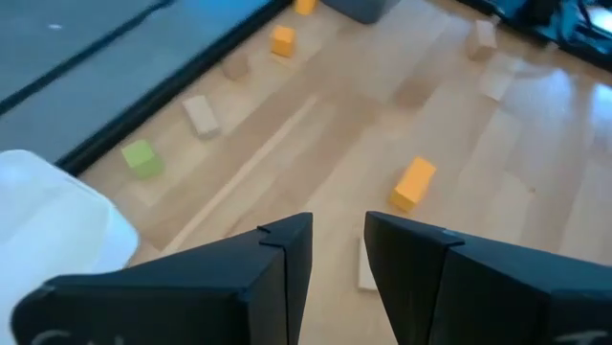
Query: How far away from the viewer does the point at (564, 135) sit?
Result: 45.7 cm
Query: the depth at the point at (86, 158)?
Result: 37.3 cm
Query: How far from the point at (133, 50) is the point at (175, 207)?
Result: 28.8 cm
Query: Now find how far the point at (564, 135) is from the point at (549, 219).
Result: 15.3 cm
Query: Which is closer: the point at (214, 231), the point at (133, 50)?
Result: the point at (214, 231)
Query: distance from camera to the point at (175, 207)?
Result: 36.5 cm
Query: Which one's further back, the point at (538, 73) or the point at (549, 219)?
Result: the point at (538, 73)
